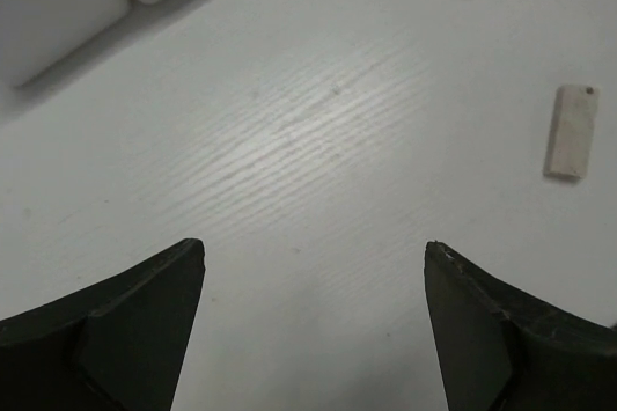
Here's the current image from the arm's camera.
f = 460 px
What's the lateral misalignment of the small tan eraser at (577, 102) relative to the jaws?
0.149 meters right
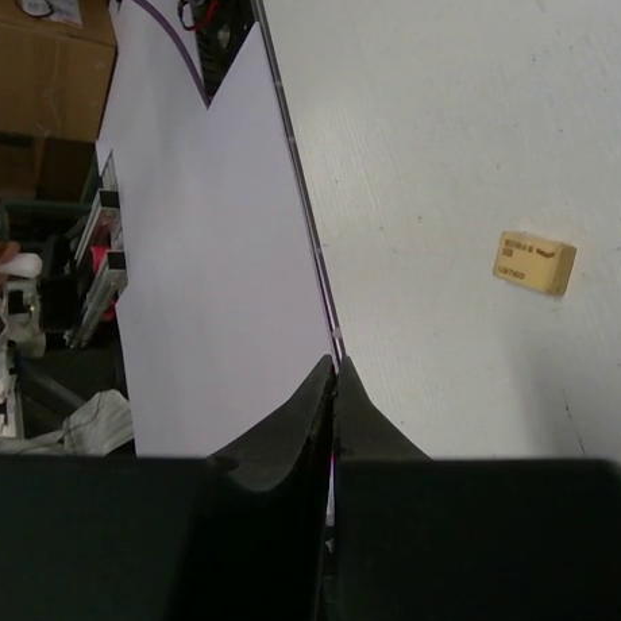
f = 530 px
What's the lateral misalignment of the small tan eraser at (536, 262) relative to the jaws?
0.085 meters right
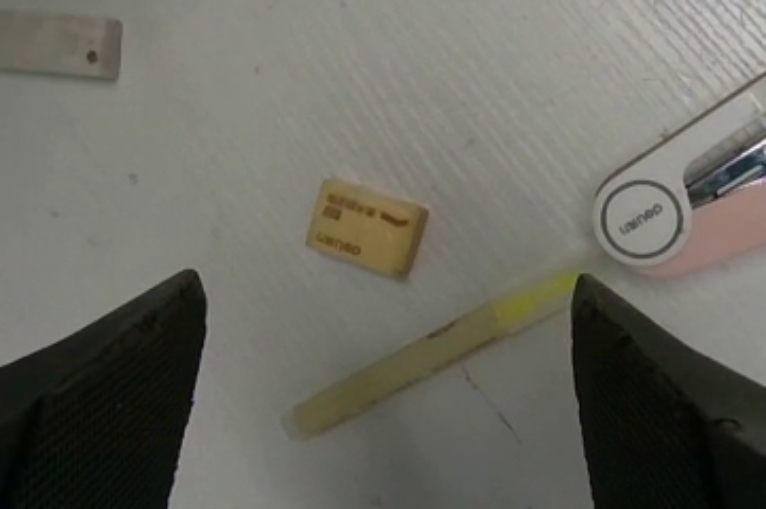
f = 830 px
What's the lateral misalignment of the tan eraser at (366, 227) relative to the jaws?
0.011 meters left
